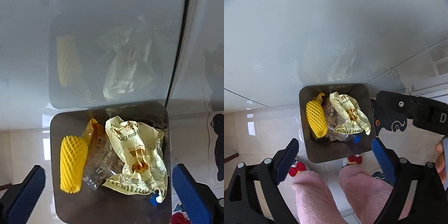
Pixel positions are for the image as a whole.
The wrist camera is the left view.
Input: how far between the surface at (x=197, y=118) and the surface at (x=105, y=59)
Output: approximately 55.2 centimeters
Input: The surface at (x=105, y=59) or the surface at (x=176, y=120): which one is farther away from the camera?
Output: the surface at (x=176, y=120)
Input: Say the depth of the surface at (x=135, y=40).
Output: approximately 8.8 centimeters
Input: Range to the surface at (x=197, y=118)?
Output: approximately 56.7 centimeters
Input: how far away is the surface at (x=105, y=142) from the camera in this shot
Output: approximately 31.3 centimeters
Input: Can you measure the surface at (x=135, y=40) to the surface at (x=18, y=33)?
Output: approximately 5.8 centimeters
Input: Tell me the distance from the camera to the surface at (x=36, y=33).
Output: approximately 7.0 centimeters
Input: From this vantage point, how far off is the surface at (x=18, y=33)?
Output: approximately 6.5 centimeters
